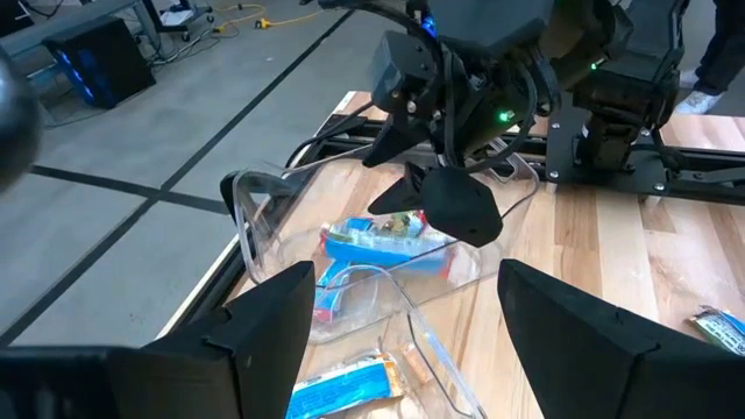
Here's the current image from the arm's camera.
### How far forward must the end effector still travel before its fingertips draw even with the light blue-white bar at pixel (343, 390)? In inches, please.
Roughly 5.1 inches

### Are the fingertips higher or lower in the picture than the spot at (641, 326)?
Higher

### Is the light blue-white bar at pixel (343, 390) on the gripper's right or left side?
Left

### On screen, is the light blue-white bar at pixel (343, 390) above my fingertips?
No

